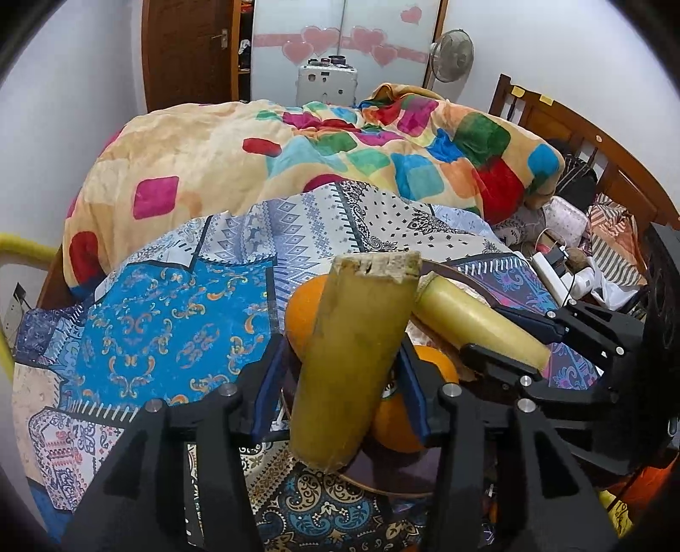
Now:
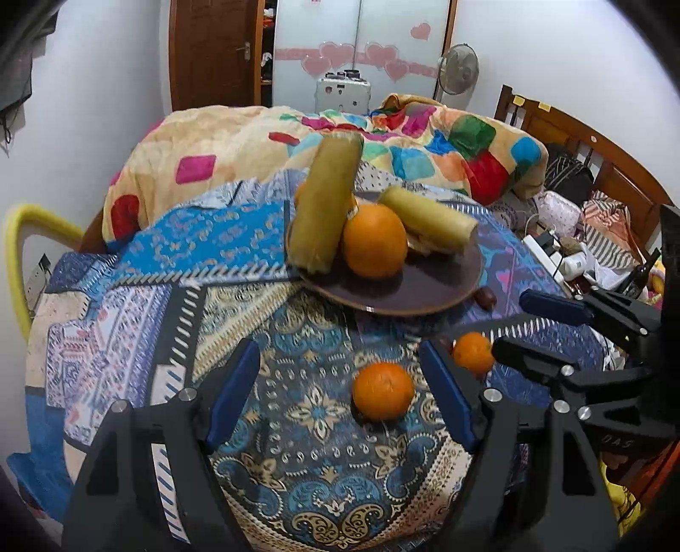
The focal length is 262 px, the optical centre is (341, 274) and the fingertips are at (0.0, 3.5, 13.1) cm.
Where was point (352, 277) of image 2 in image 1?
[379, 446]
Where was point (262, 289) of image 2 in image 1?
[260, 454]
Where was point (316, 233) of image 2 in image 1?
[335, 429]
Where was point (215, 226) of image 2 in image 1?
[175, 327]
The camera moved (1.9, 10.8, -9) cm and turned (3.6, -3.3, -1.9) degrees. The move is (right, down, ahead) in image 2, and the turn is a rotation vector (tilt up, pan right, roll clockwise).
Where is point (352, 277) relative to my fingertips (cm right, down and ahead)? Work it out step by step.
In image 1: (379, 446)
Lens distortion: too large to triangulate
Depth by eye ≈ 22.8 cm
Right of the camera = (x − centre x) × depth / focal length = (352 − 341) × 22.8 / 262 = 1.0 cm
Down from the camera = (y − centre y) × depth / focal length = (277 − 274) × 22.8 / 262 = 0.3 cm
From the fingertips = (right, down, depth) − fingertips = (1.0, 0.3, 22.8) − (0.0, 3.5, 13.1) = (1.0, -3.2, 9.7) cm
Would the fingertips close on that exact spot? no
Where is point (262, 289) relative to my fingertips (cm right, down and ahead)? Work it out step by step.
In image 1: (260, 454)
Lens distortion: too large to triangulate
Depth by eye ≈ 22.0 cm
Right of the camera ≈ -6.8 cm
Down from the camera ≈ 1.3 cm
From the fingertips = (right, down, depth) − fingertips = (-6.8, 1.3, 22.0) − (0.0, 3.5, 13.1) = (-6.8, -2.2, 8.9) cm
Would the fingertips close on that exact spot? no
